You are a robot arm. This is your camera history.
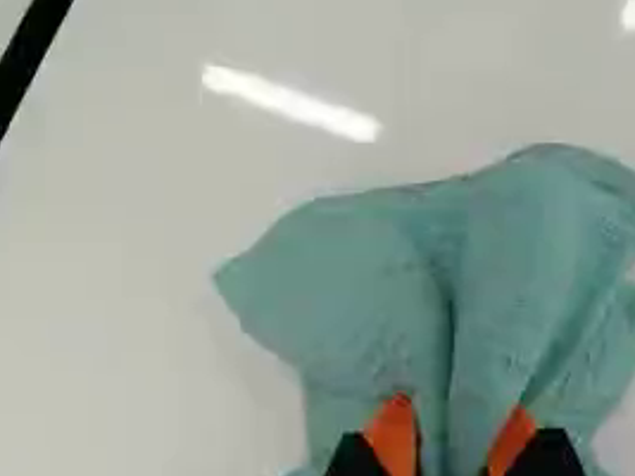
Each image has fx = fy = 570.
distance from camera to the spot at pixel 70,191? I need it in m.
0.298

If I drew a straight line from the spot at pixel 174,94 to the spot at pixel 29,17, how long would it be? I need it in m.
0.172

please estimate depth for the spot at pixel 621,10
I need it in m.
0.269

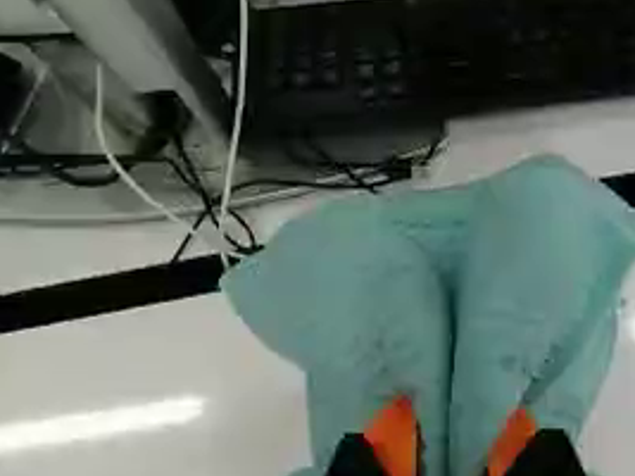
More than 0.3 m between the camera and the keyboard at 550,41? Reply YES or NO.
YES

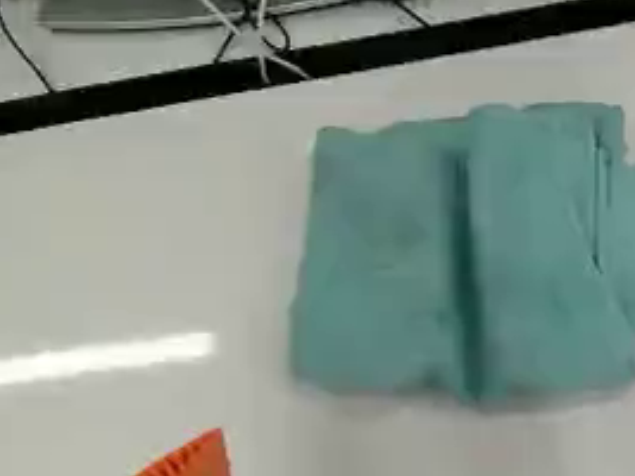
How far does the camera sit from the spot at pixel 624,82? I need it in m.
0.396

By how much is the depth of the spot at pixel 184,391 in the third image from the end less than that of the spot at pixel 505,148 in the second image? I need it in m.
0.163

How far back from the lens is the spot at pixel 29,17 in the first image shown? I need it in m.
0.420

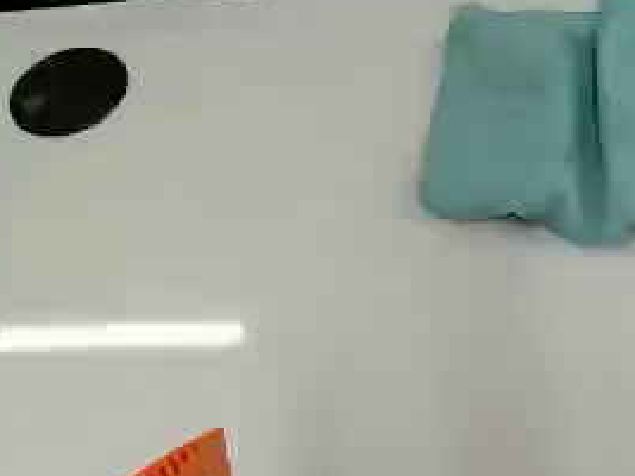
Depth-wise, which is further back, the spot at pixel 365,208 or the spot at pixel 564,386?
spot at pixel 365,208

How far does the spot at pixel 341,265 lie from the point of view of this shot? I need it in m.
0.369

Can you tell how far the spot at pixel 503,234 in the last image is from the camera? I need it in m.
0.356

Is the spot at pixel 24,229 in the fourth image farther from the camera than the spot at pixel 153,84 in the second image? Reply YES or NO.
YES

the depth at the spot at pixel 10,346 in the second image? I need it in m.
0.426

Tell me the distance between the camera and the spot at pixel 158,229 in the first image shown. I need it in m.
0.278

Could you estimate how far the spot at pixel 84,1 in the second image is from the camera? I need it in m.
0.322

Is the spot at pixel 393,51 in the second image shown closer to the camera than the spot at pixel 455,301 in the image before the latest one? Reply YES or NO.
NO

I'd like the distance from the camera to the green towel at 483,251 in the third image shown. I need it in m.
0.334

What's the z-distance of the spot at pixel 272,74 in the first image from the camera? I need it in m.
0.293

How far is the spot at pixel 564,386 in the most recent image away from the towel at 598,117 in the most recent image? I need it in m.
0.184

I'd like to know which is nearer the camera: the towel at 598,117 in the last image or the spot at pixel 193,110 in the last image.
towel at 598,117 in the last image

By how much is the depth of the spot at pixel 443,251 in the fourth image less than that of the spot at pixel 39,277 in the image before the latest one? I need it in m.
0.077

